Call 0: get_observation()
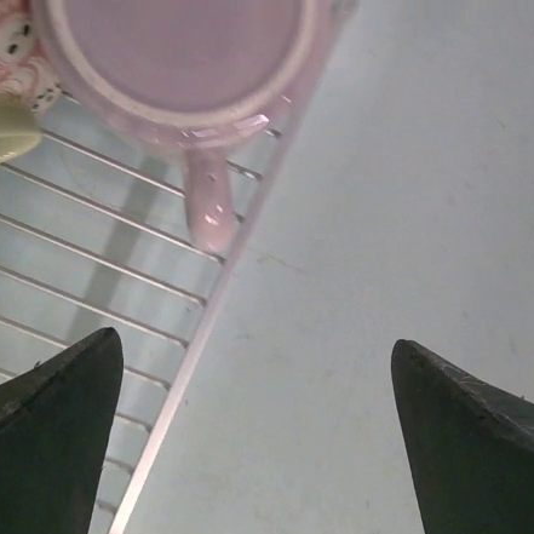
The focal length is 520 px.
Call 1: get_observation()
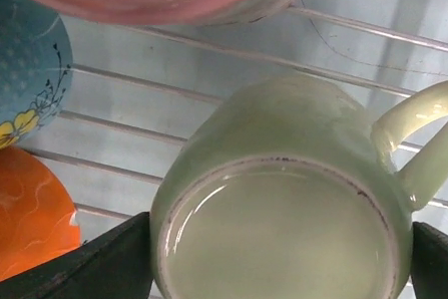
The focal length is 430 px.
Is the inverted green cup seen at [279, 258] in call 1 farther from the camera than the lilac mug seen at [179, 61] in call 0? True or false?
false

